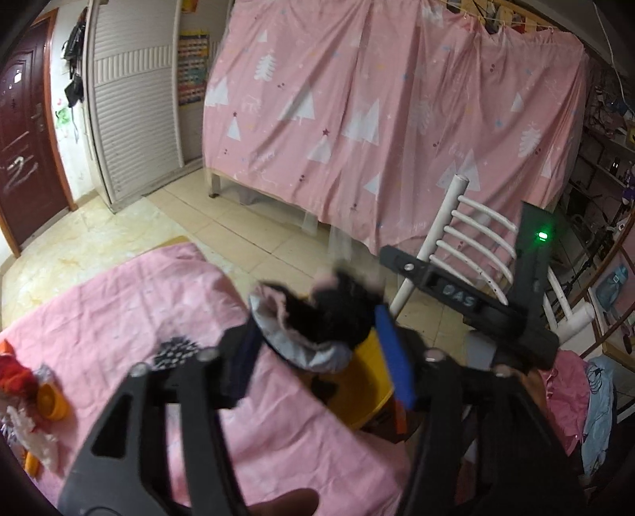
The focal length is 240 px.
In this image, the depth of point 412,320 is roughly 4 feet.
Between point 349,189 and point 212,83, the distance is 4 feet.
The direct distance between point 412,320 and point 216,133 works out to 5 feet.
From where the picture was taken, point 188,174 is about 6 feet away.
